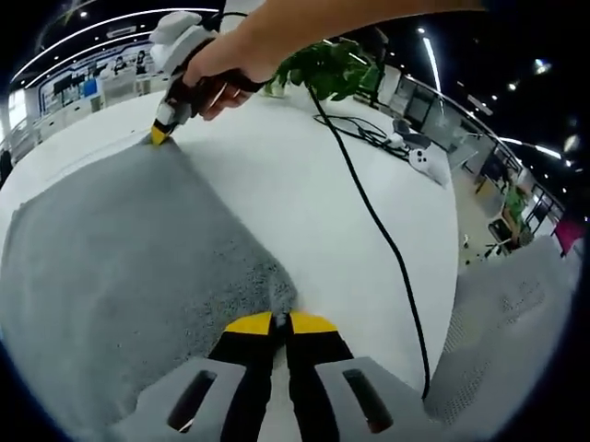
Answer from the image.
Does the spot at (x=149, y=315) sit beyond the 0.037 m mark from the camera? Yes.
How far does the camera sit from the spot at (x=295, y=87)? 0.550 m.
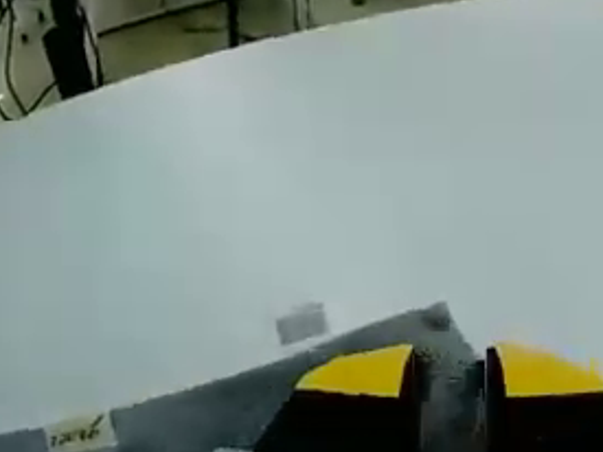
Does the spot at (x=202, y=145) sit beyond the 0.49 m mark from the camera? No.
How far does the camera sit from the spot at (x=95, y=178)? 0.300 m.
